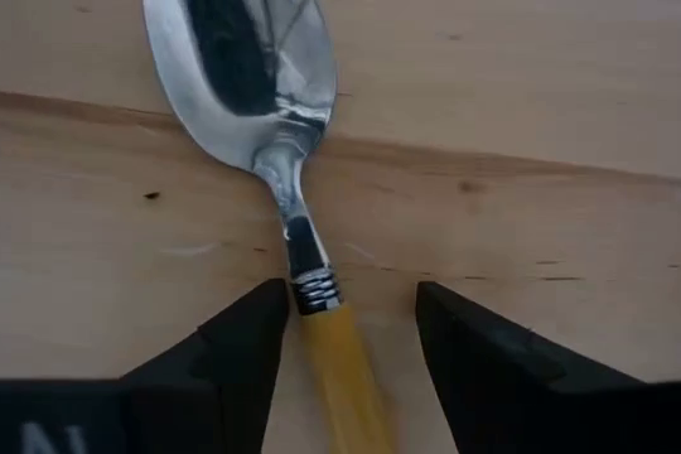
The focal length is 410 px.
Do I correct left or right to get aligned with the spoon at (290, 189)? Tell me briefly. Should be left.
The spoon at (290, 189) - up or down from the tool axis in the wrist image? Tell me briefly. The answer is up.
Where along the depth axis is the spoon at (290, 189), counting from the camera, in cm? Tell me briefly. 9.7 centimeters.
